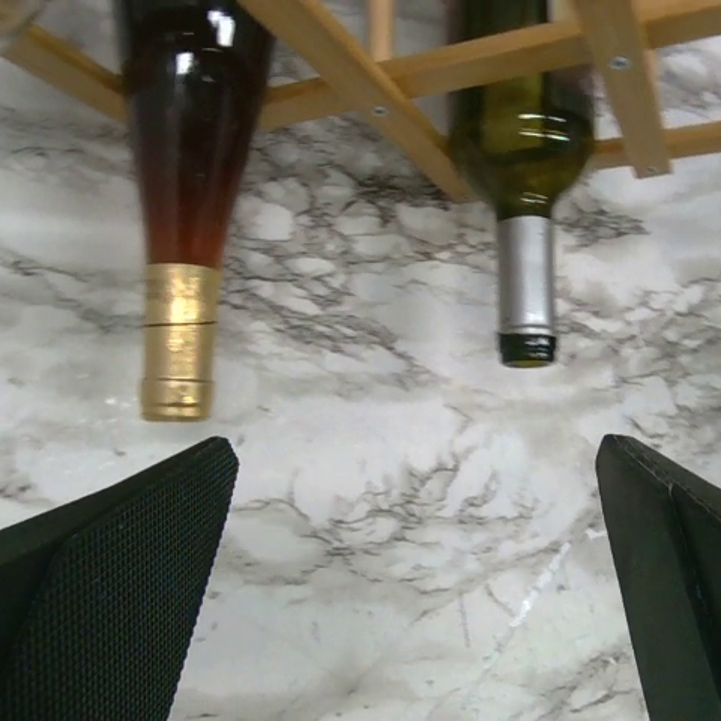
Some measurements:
Suppose the planner flips the frame vertically. Which side, right or left, holds the dark bottle @ column 194, row 45? Answer in JSON.

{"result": "left"}

For a grab at the centre of this view, which way would the grab be too far relative to the wine rack @ column 615, row 38, left or right? Answer in JSON.

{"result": "left"}

Is nudging the dark bottle @ column 194, row 45 to the left in the camera frame the way to close the gap between it and the gripper? Answer in JSON.

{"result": "no"}

